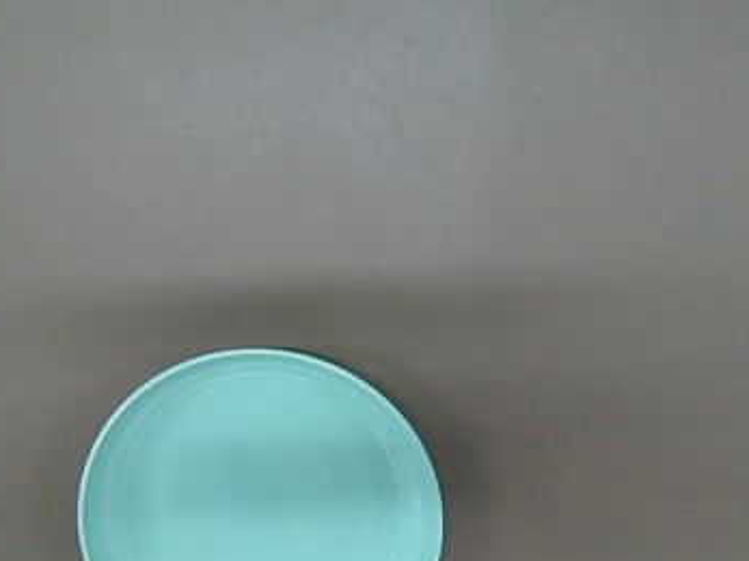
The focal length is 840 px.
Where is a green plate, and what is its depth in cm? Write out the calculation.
Pixel: (262, 501)
Edges: (78, 520), (441, 520)
Apparent span = 441 - 78 = 363 px
Physical span ≈ 19.5 cm
Depth = focal length × physical span / apparent span = 840 × 19.5 / 363 = 45.1 cm
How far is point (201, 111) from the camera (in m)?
0.431
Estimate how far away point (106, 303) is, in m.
0.452
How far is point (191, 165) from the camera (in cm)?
43.7
